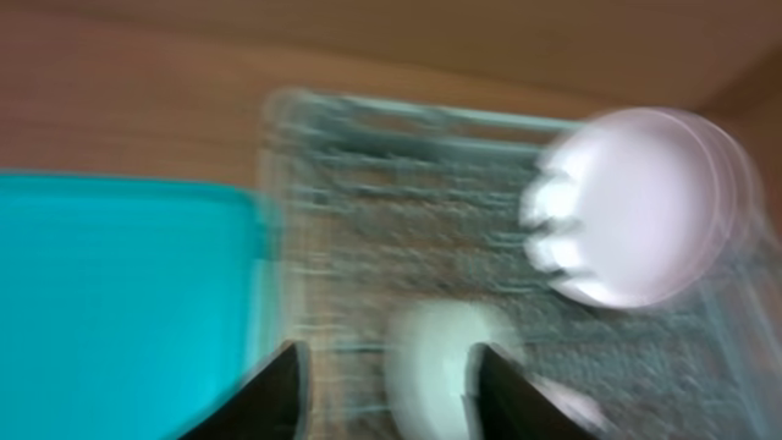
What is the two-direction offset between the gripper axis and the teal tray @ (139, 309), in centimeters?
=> 23.1 cm to the left, then 15.8 cm down
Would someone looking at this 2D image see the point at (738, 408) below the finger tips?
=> Yes
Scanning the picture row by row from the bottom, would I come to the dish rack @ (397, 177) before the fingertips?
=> No
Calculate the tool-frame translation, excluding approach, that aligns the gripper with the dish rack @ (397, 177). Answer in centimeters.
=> 0.9 cm to the right, then 7.6 cm down
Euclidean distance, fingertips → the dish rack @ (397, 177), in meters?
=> Around 0.371 m
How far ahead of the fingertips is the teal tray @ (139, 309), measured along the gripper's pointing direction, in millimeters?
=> Around 224 mm
